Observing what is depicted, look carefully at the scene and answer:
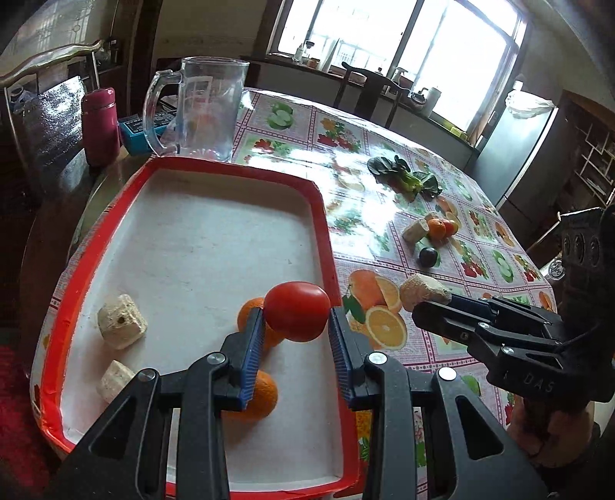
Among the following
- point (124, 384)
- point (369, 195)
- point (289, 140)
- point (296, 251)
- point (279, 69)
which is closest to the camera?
point (124, 384)

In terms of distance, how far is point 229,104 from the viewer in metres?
0.229

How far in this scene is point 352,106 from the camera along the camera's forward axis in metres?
1.292

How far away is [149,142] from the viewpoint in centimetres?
21.0

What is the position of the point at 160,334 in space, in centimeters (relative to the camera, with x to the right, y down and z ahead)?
(-9.8, 6.0, 14.5)

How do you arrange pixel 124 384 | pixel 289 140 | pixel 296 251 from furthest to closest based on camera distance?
pixel 289 140, pixel 296 251, pixel 124 384

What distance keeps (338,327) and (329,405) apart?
0.088 m

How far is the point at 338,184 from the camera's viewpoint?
352 mm

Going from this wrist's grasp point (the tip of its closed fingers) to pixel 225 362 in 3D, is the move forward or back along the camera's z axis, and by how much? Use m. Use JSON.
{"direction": "back", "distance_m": 0.055}

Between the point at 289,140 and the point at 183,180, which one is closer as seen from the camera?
the point at 183,180

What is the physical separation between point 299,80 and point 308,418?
1.663 m

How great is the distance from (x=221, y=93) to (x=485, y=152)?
1984 mm

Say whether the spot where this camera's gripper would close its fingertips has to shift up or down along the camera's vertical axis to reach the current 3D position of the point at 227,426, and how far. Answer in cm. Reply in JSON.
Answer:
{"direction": "down", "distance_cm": 7.8}

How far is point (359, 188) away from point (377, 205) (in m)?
0.041

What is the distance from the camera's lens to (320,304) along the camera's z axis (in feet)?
0.367

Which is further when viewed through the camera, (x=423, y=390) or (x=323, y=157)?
(x=323, y=157)

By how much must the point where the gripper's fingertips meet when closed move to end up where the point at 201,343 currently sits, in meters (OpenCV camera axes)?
(-0.067, 0.030, 0.021)

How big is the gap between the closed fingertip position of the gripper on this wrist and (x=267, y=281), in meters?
0.078

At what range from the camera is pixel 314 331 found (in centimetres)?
11.0

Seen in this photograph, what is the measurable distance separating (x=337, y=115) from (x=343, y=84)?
3.424ft

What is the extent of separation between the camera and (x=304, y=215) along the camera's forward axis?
0.272 m

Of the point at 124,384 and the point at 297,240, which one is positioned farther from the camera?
the point at 297,240

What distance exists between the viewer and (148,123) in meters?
0.191

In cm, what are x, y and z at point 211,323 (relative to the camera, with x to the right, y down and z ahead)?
(-6.3, 5.3, 16.5)

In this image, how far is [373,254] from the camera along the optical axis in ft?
0.881

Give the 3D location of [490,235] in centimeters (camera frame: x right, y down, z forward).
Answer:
(47.8, -4.3, 43.5)

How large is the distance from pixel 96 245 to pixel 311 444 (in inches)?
8.85
